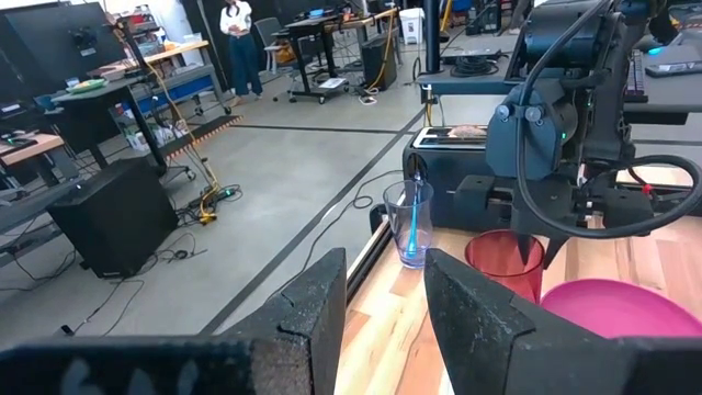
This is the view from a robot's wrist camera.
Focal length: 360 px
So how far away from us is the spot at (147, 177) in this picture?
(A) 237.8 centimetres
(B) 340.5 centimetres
A
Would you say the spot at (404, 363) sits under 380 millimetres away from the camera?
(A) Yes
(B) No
B
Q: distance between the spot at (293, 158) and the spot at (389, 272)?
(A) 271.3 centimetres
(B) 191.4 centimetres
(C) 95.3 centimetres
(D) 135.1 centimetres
A
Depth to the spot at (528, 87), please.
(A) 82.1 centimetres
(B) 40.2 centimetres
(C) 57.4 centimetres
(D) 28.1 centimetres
D
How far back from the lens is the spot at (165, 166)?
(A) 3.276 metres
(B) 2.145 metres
A
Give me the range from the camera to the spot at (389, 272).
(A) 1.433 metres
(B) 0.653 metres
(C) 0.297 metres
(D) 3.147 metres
B
